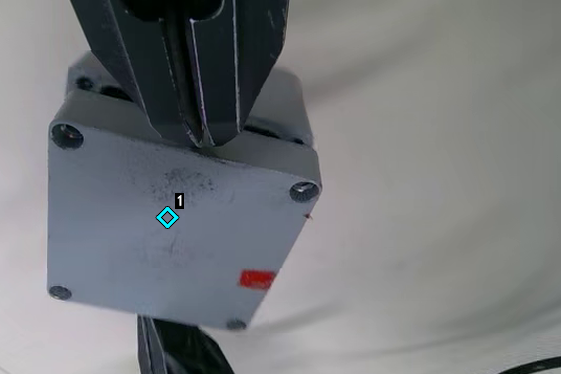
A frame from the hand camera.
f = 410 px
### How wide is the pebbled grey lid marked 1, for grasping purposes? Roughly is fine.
7 cm

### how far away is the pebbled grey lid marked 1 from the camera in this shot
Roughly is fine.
11 cm

